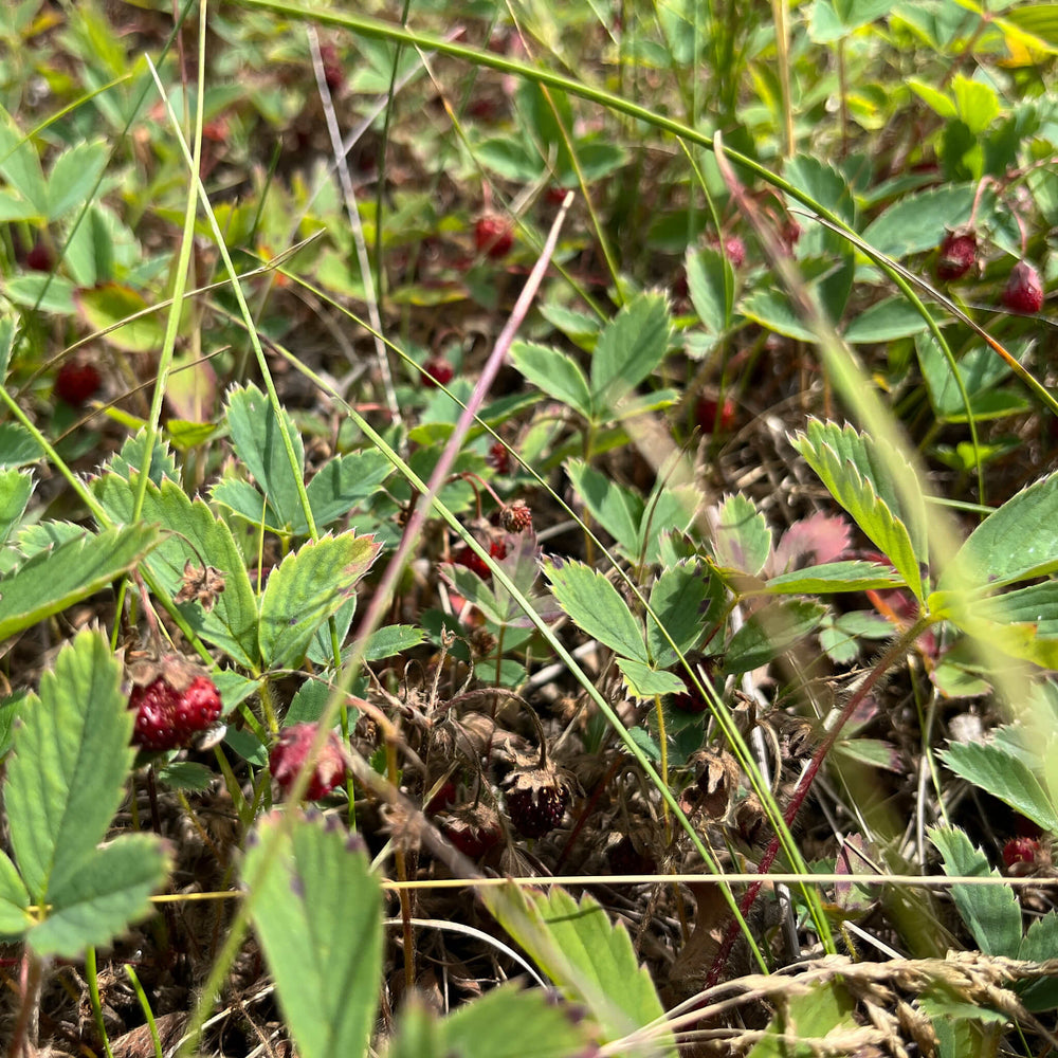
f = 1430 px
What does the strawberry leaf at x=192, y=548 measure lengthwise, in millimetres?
31 mm.
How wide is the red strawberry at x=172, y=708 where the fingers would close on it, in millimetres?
12 mm.
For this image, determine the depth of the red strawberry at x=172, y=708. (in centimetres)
17.6 cm.
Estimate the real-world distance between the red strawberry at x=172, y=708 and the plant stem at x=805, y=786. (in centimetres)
8.3 cm.
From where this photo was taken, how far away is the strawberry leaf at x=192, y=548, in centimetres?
19.1 cm.
